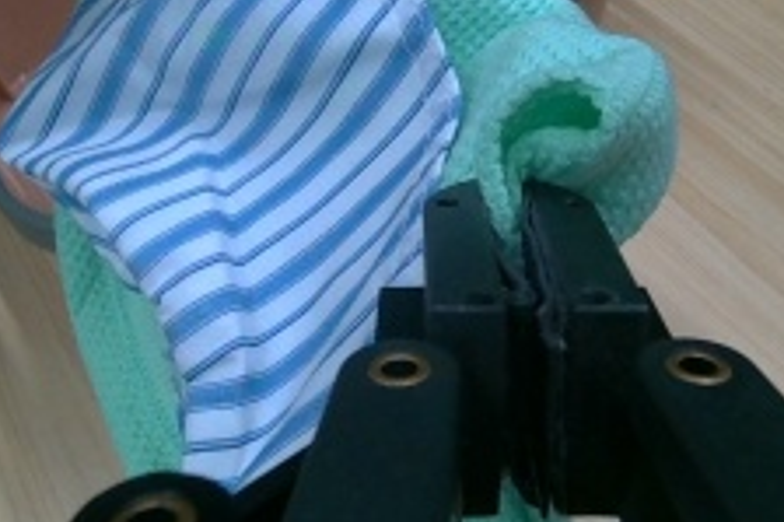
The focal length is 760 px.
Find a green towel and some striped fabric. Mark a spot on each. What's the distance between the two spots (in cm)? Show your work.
Green towel: pixel (568, 85), depth ≈ 11.6 cm
Striped fabric: pixel (232, 120), depth ≈ 15.2 cm
Gap in the image plane ≈ 6.1 cm
Depth gap = 15.2 − 11.6 = 3.6 cm
Distance = √(gap in the image plane² + depth gap²) = √(6.1² + 3.6²) = 7.1 cm
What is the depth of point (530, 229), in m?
0.098
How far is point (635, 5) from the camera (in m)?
0.418
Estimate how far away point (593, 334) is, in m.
0.075
